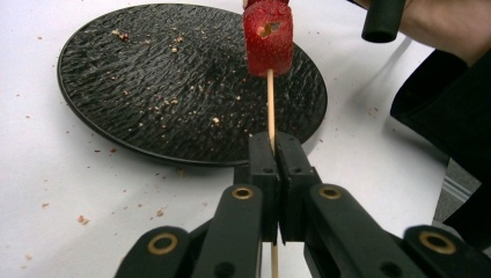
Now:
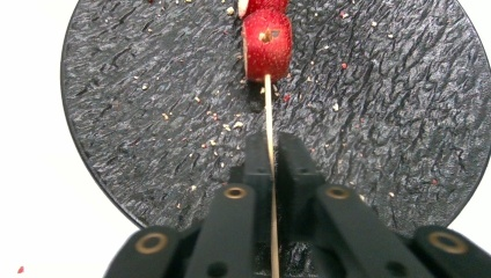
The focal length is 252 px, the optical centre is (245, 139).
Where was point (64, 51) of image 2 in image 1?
[62, 52]
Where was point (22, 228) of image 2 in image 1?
[0, 156]
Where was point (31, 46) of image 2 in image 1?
[30, 59]
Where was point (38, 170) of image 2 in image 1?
[21, 124]
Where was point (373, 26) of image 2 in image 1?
hidden
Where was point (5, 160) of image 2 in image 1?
out of view
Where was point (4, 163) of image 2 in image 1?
out of view
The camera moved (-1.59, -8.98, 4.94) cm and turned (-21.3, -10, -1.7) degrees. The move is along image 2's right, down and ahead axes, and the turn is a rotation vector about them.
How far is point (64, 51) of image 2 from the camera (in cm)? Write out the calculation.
In image 1: (62, 52)
Lens distortion: small
Corrected for the turn = (62, 52) rotated by (21.3, 10, 1.7) degrees = (95, -62)
Parallax in y = -62 - 51 = -113 px
Pixels from centre = -62 - 139 = -201 px
Depth = (focal length * move down - pixels from centre * move ahead) / parallax = (252 * (-8.98) - (-201) * 4.94) / (-113) = (-2262.96 - (-992.94)) / (-113) = -1270.02 / (-113) = 11.2 cm
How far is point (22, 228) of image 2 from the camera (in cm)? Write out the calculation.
In image 1: (0, 156)
Lens distortion: small
Corrected for the turn = (0, 156) rotated by (21.3, 10, 1.7) degrees = (66, 58)
Parallax in y = 58 - 228 = -170 px
Pixels from centre = 58 - 139 = -81 px
Depth = (focal length * move down - pixels from centre * move ahead) / parallax = (252 * (-8.98) - (-81) * 4.94) / (-170) = (-2262.96 - (-400.14)) / (-170) = -1862.82 / (-170) = 11.0 cm
